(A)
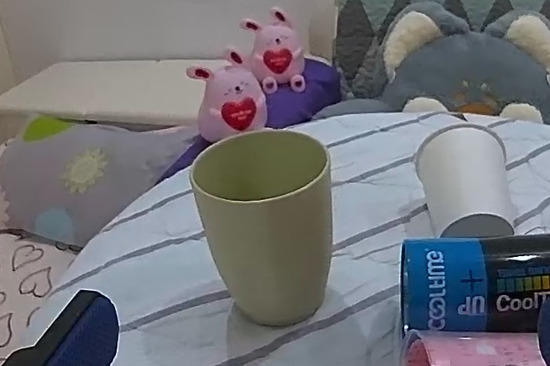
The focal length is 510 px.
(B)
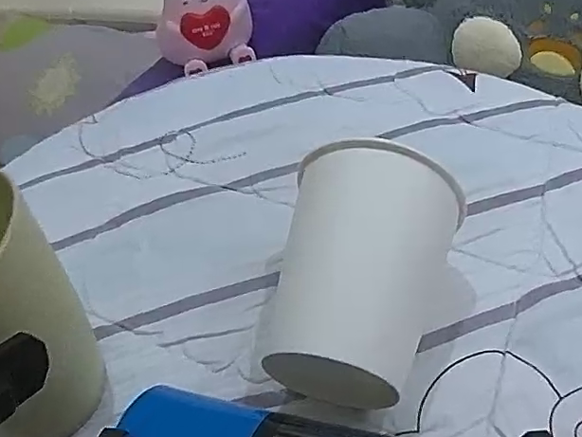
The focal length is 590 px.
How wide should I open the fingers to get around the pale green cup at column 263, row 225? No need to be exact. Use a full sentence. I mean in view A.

The estimated width of the pale green cup at column 263, row 225 is 0.07 m.

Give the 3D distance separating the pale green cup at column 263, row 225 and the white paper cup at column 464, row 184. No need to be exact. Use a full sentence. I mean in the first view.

The segment joining the pale green cup at column 263, row 225 and the white paper cup at column 464, row 184 has a length of 0.15 m.

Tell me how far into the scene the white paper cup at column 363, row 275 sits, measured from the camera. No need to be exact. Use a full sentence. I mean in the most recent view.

Seen from the camera, the white paper cup at column 363, row 275 lies at a depth of 0.20 m.

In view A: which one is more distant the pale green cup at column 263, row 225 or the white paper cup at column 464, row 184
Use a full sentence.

Of the two, the pale green cup at column 263, row 225 and the white paper cup at column 464, row 184, the farther is the white paper cup.

